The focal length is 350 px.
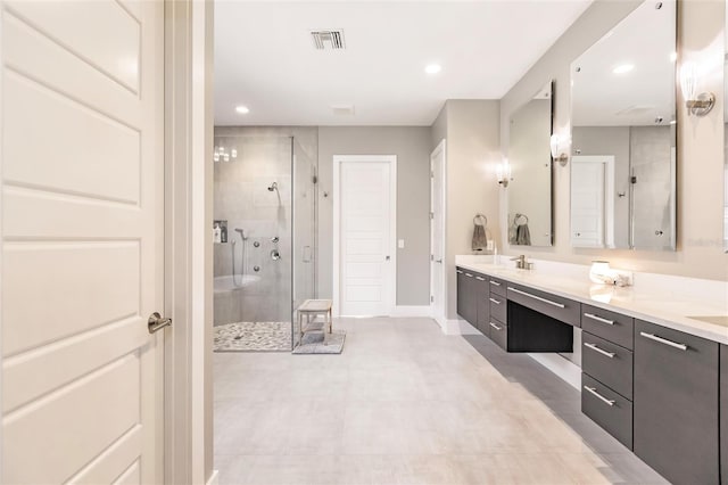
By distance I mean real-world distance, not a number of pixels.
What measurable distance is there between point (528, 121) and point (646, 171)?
1588 mm

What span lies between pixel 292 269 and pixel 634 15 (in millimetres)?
3482

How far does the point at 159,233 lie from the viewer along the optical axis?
1188mm

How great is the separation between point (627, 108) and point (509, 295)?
4.78 feet

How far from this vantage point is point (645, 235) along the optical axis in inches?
78.1

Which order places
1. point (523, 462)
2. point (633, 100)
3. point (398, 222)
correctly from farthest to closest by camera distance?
point (398, 222) → point (633, 100) → point (523, 462)

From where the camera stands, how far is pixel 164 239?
1202 mm

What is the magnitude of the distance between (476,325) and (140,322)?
2986mm

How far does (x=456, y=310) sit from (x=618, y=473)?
2.40 meters

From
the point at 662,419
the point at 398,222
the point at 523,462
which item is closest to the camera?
the point at 662,419

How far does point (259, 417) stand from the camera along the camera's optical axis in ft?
7.23

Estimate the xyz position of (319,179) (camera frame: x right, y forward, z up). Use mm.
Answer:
(-662, 5082, 930)

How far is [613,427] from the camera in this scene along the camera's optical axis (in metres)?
1.52

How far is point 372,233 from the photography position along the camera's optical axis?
5.10 m

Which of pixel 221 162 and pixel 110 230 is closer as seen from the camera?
pixel 110 230

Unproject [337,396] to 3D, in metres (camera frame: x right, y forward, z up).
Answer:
(-0.19, 2.49, -1.11)

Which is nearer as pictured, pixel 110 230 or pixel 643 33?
pixel 110 230

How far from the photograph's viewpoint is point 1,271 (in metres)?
0.67

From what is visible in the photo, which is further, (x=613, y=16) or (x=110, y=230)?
(x=613, y=16)

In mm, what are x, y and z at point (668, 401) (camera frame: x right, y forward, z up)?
(1093, 1240, -570)

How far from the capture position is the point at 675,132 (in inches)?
70.9

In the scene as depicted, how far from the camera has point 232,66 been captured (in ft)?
10.8

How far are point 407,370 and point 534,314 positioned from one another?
114 centimetres
